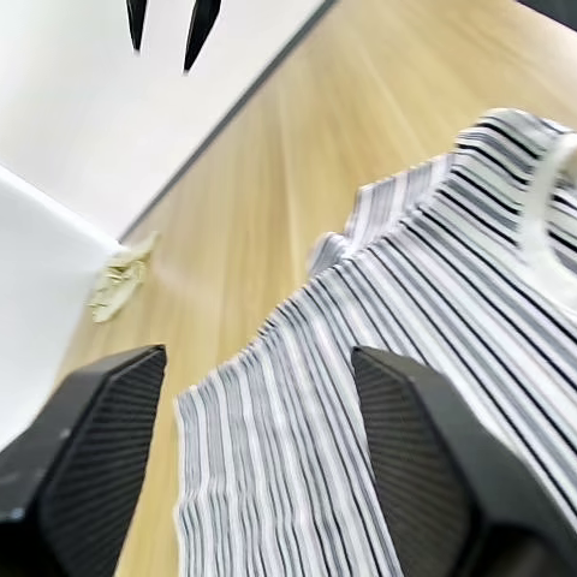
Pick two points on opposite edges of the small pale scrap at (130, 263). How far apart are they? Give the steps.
Actual span: about 24.6 cm
Opposite edges: (90, 315), (154, 233)
Apparent span = sqrt((154 - 90)^2 + (315 - 233)^2) = 104 px
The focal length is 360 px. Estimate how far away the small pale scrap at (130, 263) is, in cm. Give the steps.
Depth = focal length * actual span / apparent span = 360 * 24.6 / 104 = 85.2 cm
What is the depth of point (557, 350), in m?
0.20
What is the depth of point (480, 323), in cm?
23.3
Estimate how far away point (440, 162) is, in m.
0.31
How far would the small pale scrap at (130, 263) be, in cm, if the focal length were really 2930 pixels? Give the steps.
Depth = focal length * actual span / apparent span = 2930 * 24.6 / 104 = 693.1 cm
